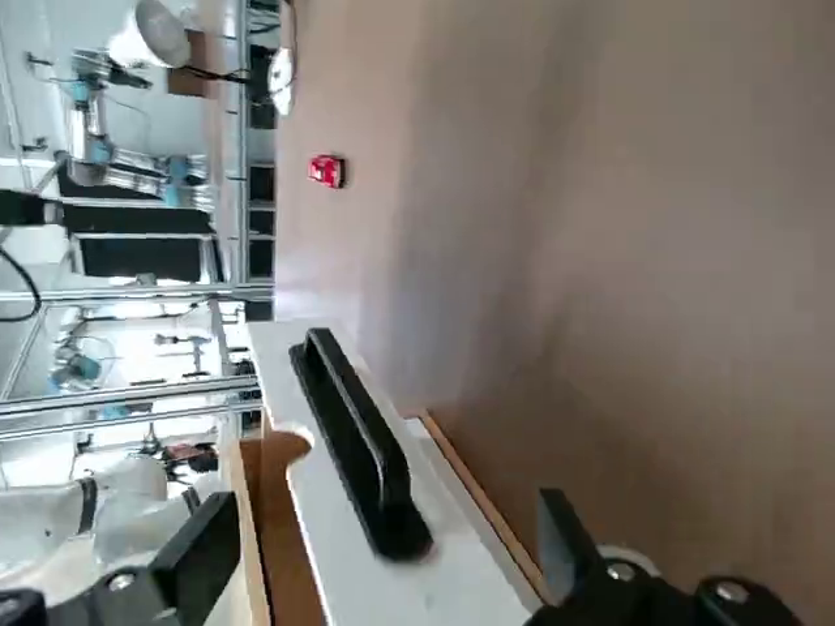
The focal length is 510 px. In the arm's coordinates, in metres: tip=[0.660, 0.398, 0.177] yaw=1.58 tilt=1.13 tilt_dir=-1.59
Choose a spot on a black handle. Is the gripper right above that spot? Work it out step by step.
Black handle: at (360, 445)
Where the gripper would land: (756, 415)
Offset right in the image ~ -0.116 m
Offset up in the image ~ -0.027 m
Image right, in the arm's axes = (cos(yaw), sin(yaw)) = (cos(1.58), sin(1.58)) = (-0.009, 1.000)
Image up, in the arm's axes = (-sin(yaw), cos(yaw)) = (-1.000, -0.009)
Move = offset right * image right + offset up * image up = -0.116 * (-0.009, 1.000) + (-0.027) * (-1.000, -0.009) = (0.028, -0.116) m
Target = tip + move = (0.660, 0.398) + (0.028, -0.116) = (0.688, 0.282) m
Distance to move = sqrt(0.028**2 + (-0.116)**2) = 0.119 m
Lined up (within 0.02 m)? 0.119 >= 0.02, so no
